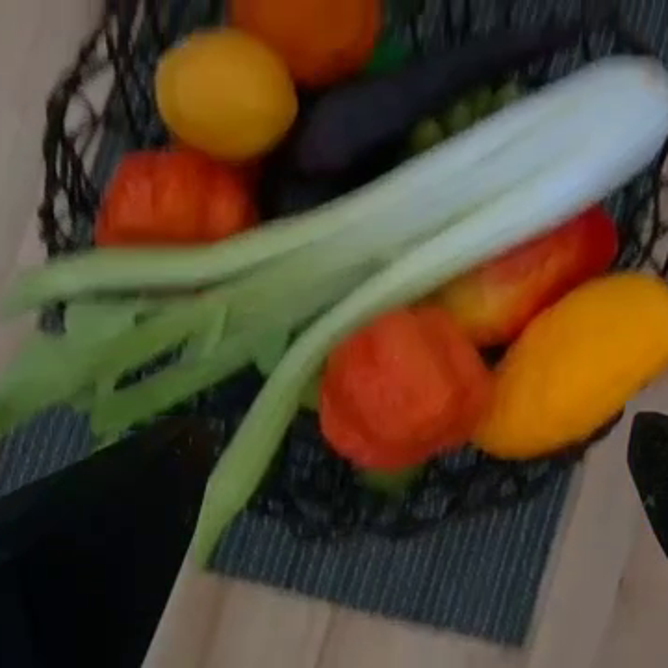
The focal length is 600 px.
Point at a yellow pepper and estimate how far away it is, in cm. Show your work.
Position in the image: (581, 362)
Edge pixels: (535, 319), (615, 413)
Apparent span = sqrt((615 - 535)^2 + (413 - 319)^2) = 123 px
Real span ≈ 5.6 cm
Depth = focal length * real span / apparent span = 600 * 5.6 / 123 = 27.3 cm
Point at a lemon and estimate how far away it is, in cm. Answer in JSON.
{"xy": [227, 93], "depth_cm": 25.7}
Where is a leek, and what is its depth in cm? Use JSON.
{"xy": [392, 223], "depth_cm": 26.1}
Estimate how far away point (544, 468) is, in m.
0.289
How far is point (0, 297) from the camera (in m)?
0.365
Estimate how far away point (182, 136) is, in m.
0.270
